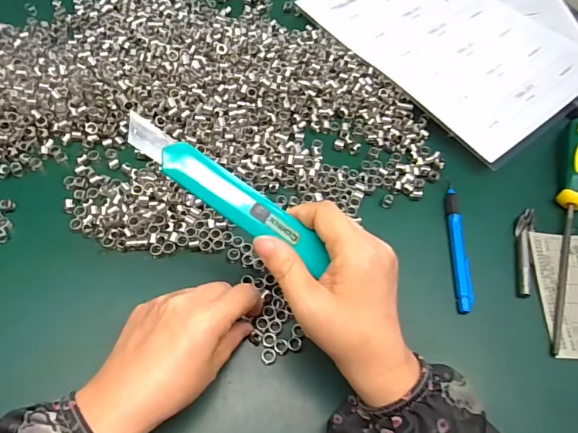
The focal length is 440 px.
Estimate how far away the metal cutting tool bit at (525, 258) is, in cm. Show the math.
Edges: (525, 208), (521, 297)
Physical size across the line of sight ~ 7.8 cm
Size in pixels = sqrt((525 - 521)**2 + (297 - 208)**2) = 89 px
Depth = focal length * physical size / size in pixels = 440 * 7.8 / 89 = 38.6 cm
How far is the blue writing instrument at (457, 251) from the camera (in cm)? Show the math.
Edges: (449, 187), (467, 313)
Physical size across the line of sight ~ 11.1 cm
Size in pixels = sqrt((467 - 449)**2 + (313 - 187)**2) = 127 px
Depth = focal length * physical size / size in pixels = 440 * 11.1 / 127 = 38.5 cm
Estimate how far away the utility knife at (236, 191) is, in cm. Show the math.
Edges: (128, 125), (328, 266)
Physical size across the line of sight ~ 14.9 cm
Size in pixels = sqrt((328 - 128)**2 + (266 - 125)**2) = 245 px
Depth = focal length * physical size / size in pixels = 440 * 14.9 / 245 = 26.8 cm
